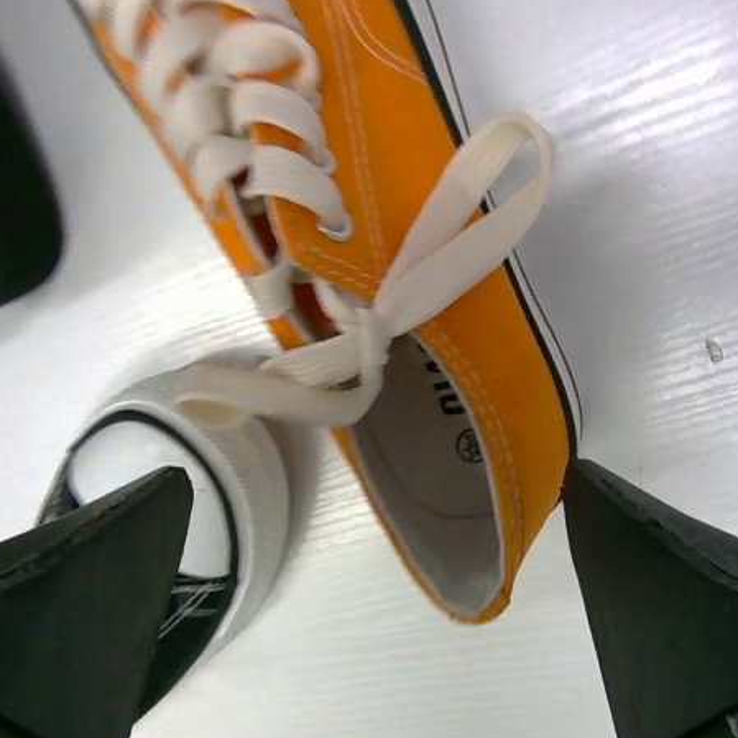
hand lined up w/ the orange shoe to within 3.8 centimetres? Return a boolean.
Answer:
False
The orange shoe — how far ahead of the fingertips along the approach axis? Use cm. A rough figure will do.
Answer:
6
